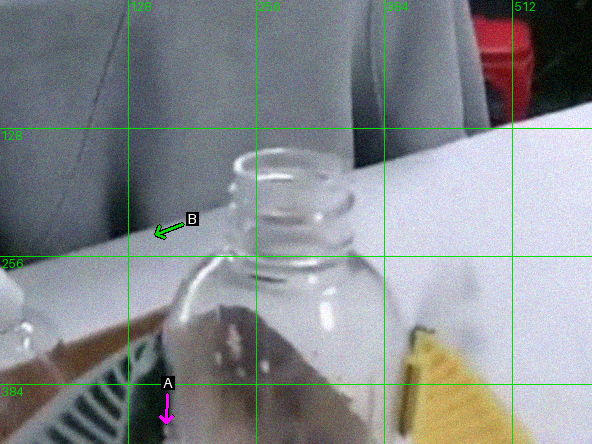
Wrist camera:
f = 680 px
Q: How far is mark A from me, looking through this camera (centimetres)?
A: 11.8
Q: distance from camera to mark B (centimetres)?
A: 54.9
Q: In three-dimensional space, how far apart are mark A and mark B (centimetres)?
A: 44.1
